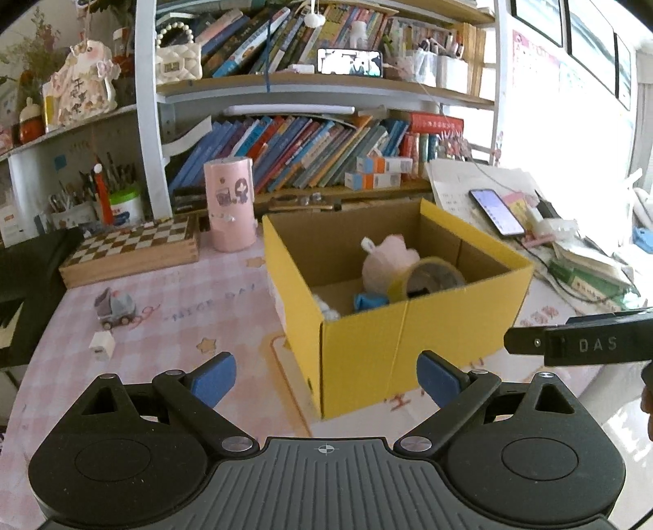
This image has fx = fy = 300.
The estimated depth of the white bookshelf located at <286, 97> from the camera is 26.9 inches.
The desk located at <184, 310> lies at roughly 15.3 inches from the camera.
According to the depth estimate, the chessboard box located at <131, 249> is 17.8 inches from the camera.
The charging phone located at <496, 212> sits 23.1 inches from the camera.
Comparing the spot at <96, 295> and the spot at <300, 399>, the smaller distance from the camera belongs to the spot at <300, 399>.
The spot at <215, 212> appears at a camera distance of 19.6 inches.
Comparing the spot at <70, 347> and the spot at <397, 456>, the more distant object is the spot at <70, 347>.
